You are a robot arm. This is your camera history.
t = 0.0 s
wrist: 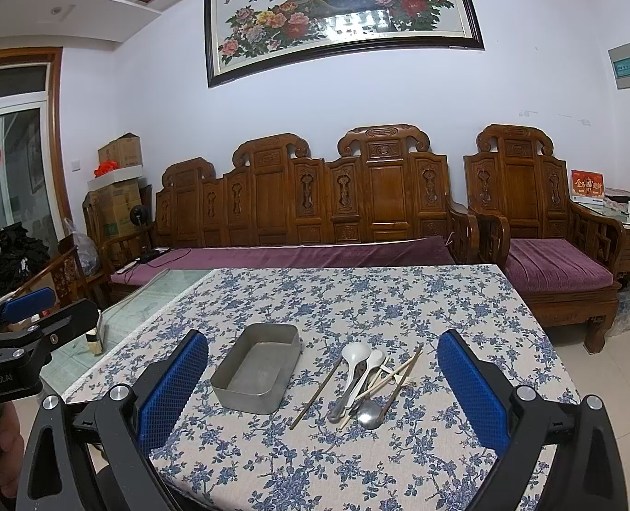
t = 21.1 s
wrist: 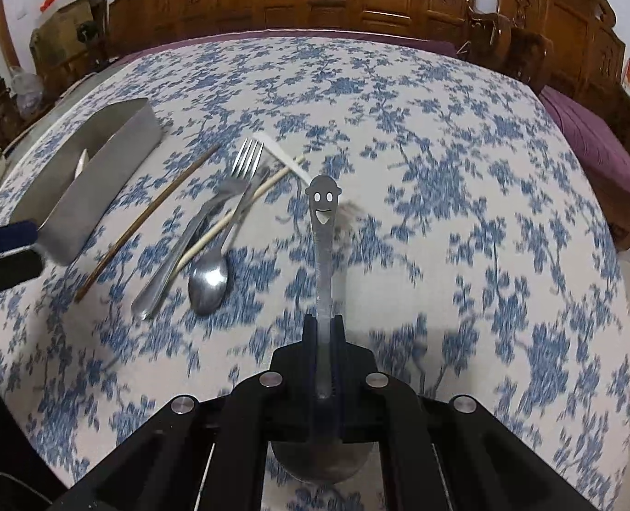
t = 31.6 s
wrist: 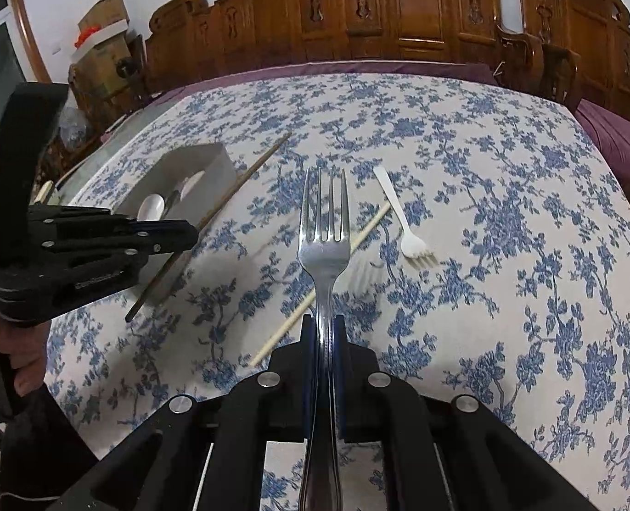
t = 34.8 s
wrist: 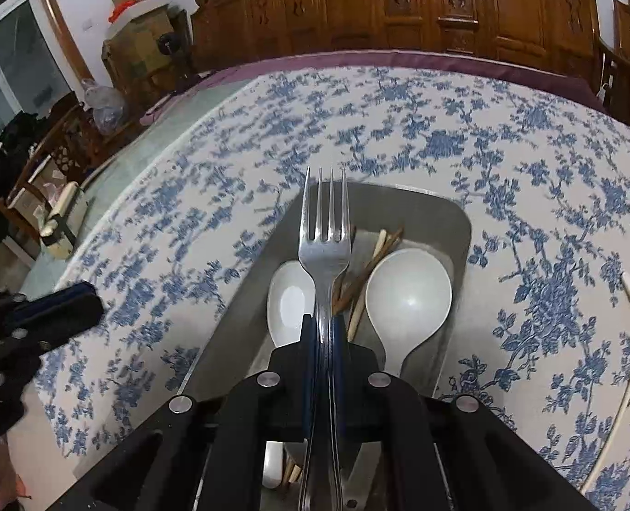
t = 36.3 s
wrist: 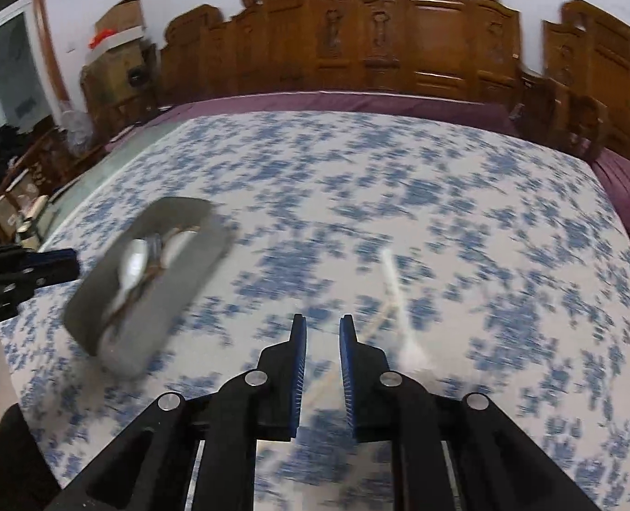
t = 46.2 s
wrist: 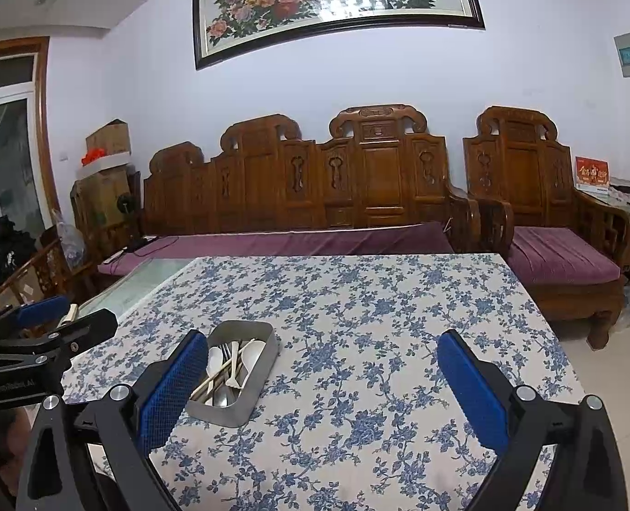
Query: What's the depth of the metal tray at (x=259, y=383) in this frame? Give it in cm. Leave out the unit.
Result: 42.6
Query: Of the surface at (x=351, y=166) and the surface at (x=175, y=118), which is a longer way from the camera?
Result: surface at (x=175, y=118)
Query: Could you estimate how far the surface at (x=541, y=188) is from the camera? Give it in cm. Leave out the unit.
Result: 114.4
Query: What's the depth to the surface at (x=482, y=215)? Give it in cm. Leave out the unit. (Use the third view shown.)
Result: 24.7
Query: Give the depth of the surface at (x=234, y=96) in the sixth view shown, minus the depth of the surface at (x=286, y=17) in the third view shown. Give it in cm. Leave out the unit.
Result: 54.0
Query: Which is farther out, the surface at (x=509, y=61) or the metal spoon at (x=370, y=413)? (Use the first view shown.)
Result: surface at (x=509, y=61)
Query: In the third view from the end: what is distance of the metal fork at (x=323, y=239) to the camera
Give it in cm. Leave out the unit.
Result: 14.7
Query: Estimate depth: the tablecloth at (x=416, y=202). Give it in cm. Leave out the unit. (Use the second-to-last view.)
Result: 33.4
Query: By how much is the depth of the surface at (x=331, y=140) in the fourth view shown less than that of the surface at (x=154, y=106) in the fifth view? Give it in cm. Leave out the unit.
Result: 122.9
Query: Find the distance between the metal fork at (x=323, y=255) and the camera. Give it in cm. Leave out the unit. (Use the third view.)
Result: 14.2
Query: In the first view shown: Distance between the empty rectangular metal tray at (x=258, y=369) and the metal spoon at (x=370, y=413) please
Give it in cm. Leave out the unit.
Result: 25.1
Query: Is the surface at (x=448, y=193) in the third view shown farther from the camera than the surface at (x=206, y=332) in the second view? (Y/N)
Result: Y
